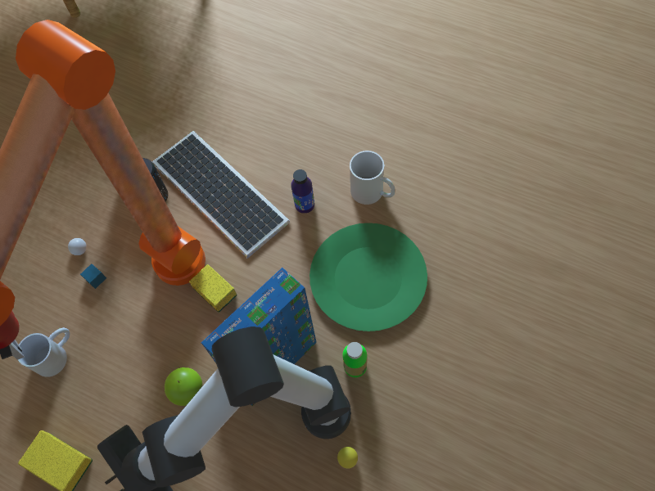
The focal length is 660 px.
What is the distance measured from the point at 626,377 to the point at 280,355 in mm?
702

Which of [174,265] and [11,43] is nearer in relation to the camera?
[174,265]

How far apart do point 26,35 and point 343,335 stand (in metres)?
0.828

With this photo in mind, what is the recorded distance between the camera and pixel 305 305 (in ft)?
3.891

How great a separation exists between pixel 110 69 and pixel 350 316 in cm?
72.3

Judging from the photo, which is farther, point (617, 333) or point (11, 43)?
point (11, 43)

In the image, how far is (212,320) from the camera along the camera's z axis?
143.3cm

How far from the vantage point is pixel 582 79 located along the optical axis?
1664 millimetres

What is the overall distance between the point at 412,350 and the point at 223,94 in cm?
81.9

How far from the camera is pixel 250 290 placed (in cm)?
145.9

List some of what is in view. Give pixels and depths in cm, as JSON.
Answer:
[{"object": "plate", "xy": [368, 277], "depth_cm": 145.5}, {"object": "sponge", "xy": [55, 461], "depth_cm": 127.9}, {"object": "mug", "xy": [39, 351], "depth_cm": 141.7}, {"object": "ball", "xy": [77, 246], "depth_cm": 148.6}]

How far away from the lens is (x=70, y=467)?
127.3 cm

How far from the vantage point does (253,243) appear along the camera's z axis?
1490 millimetres

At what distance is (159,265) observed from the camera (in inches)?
57.38

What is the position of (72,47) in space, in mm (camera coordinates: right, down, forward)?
(-336, -261, 868)

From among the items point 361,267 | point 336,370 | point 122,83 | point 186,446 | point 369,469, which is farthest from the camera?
point 122,83

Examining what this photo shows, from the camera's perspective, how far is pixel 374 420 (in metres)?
1.324

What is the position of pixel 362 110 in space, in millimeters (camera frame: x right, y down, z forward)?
(87, -340, 1656)
